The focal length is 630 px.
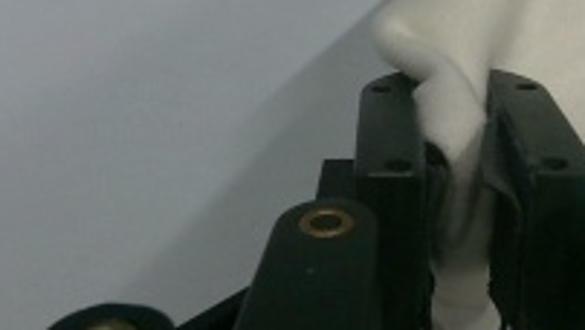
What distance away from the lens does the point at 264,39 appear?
13.5 centimetres

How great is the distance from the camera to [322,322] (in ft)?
0.197

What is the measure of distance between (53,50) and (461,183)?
3.40 inches

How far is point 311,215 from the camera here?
0.075 meters

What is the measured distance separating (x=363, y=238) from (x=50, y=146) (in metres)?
0.077

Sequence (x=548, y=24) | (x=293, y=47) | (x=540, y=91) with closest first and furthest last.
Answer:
(x=540, y=91)
(x=548, y=24)
(x=293, y=47)

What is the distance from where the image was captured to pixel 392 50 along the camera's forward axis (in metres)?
0.098

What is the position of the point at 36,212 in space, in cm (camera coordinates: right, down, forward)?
(-4.5, 0.8, 12.1)

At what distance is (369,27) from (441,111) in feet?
0.157

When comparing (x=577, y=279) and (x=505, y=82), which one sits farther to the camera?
(x=505, y=82)

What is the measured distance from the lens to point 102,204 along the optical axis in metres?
0.122

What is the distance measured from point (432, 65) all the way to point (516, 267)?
0.035 metres

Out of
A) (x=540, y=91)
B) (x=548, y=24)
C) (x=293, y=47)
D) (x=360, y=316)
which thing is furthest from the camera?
(x=293, y=47)

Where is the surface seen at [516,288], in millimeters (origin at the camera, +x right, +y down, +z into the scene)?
(29, 16, 79)

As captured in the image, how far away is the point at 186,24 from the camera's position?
136mm

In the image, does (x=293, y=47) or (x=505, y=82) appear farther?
(x=293, y=47)

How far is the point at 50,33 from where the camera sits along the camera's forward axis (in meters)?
0.134

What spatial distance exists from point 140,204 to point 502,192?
68 mm

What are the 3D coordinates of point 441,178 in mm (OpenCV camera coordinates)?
(22, 2, 89)

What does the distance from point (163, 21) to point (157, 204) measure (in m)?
0.039

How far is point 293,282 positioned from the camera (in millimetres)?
66

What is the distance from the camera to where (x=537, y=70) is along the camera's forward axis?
4.32 inches

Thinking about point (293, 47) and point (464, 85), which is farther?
point (293, 47)
